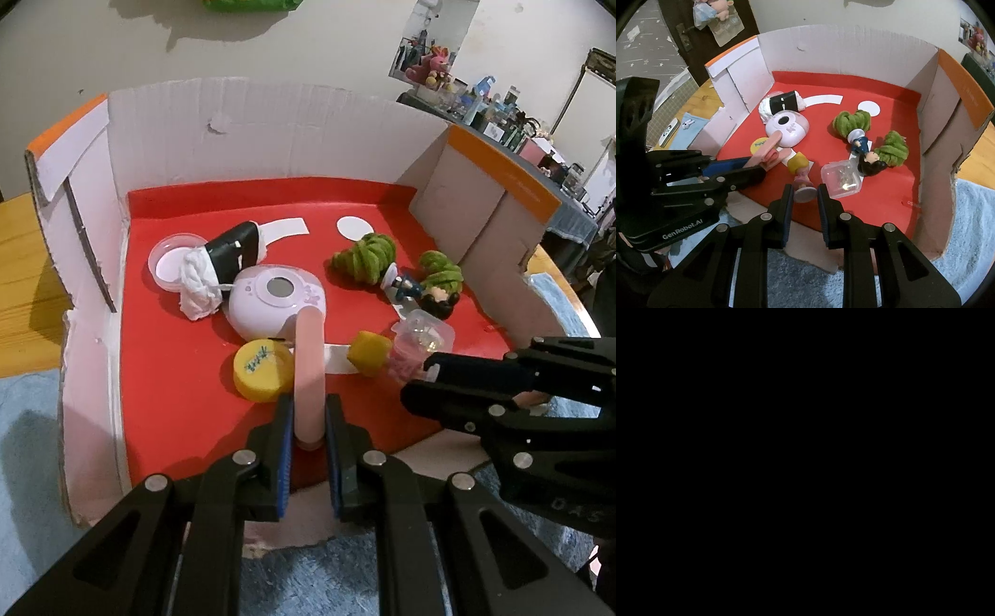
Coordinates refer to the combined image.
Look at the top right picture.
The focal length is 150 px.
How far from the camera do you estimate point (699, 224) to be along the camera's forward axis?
6.9cm

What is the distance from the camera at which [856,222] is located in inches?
2.80

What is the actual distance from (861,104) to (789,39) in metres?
0.150

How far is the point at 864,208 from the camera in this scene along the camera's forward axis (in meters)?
0.117

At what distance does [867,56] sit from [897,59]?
0.042 metres

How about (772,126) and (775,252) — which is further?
(772,126)

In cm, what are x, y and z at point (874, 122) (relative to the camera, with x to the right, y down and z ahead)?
(9.0, -3.7, 17.1)

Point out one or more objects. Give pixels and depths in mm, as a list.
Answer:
- doll (799, 169): 133 mm

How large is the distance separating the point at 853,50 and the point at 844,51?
0.041ft

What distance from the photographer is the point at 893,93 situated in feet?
0.575

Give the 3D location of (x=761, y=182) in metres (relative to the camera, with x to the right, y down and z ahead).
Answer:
(-0.047, 0.034, 0.153)

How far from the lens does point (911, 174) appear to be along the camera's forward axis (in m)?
0.123

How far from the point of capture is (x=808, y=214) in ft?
0.412

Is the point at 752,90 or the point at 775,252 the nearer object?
the point at 775,252

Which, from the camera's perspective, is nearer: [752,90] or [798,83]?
[752,90]

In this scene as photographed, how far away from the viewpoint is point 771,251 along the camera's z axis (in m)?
0.117

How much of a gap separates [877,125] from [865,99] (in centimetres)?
5.3

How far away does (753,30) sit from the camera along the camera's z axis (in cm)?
101.1
